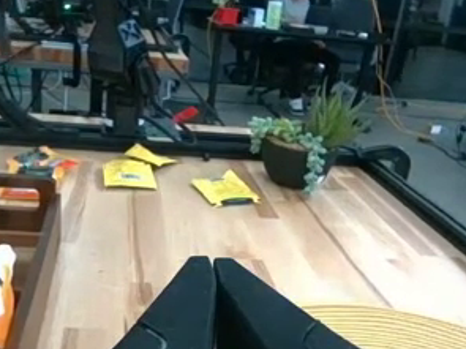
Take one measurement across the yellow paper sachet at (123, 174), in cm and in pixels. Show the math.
Actual size ≈ 6.2 cm
Edges: (103, 174), (152, 174)
Size in pixels = 152 − 103 = 49 px
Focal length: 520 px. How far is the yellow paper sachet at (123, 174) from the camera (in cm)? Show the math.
Depth = focal length × actual size / size in pixels = 520 × 6.2 / 49 = 65.8 cm
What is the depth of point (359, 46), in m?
4.558
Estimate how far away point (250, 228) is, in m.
0.560
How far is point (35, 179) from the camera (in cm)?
46.0
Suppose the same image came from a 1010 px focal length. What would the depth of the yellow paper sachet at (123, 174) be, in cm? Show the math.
Depth = focal length × actual size / size in pixels = 1010 × 6.2 / 49 = 127.8 cm
